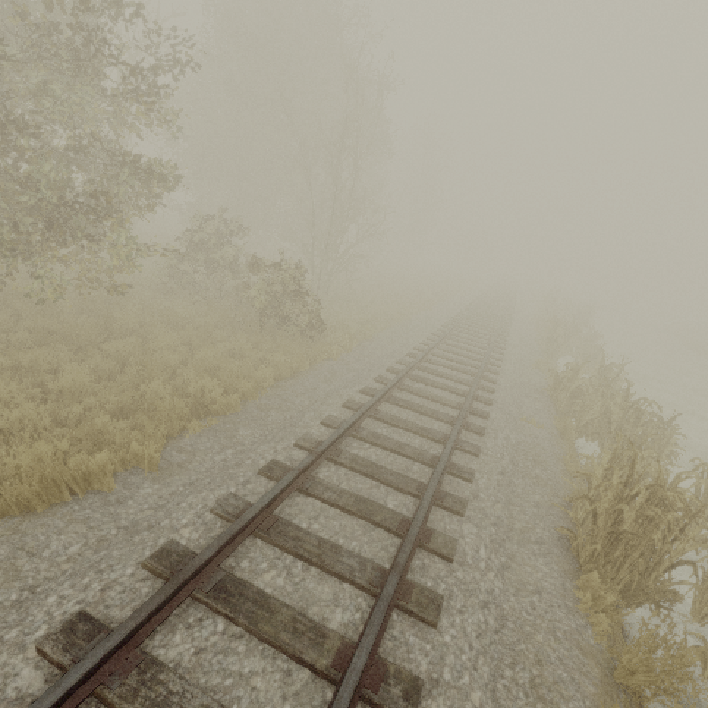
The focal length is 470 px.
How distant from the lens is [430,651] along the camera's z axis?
412cm

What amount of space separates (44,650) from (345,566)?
2.56 metres

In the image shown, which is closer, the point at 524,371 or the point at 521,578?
the point at 521,578

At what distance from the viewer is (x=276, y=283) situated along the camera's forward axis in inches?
523

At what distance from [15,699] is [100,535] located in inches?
67.1

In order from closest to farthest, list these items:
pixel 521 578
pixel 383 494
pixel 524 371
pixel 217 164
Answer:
pixel 521 578 < pixel 383 494 < pixel 524 371 < pixel 217 164

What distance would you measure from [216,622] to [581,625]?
3.82 m

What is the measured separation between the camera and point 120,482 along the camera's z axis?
5.33 m

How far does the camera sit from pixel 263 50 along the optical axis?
901 inches

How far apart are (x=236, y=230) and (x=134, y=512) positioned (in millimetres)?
12510

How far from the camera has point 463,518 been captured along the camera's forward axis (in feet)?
20.3

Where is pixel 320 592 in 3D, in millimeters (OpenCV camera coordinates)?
(-327, 2189, 4397)

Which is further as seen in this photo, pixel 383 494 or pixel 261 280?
pixel 261 280

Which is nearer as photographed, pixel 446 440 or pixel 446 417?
pixel 446 440

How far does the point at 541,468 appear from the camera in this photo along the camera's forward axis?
340 inches

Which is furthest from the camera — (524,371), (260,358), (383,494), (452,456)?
(524,371)

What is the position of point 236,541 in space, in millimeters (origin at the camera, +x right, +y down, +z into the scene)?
(-1166, 1834, 4606)

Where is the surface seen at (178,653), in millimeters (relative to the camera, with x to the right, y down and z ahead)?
(-1316, 2212, 3480)

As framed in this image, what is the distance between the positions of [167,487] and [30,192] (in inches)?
279

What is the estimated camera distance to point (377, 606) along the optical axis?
13.5 feet

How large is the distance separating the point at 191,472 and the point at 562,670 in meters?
4.37

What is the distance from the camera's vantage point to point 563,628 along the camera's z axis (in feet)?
16.5

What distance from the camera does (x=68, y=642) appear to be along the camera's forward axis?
3.26 metres
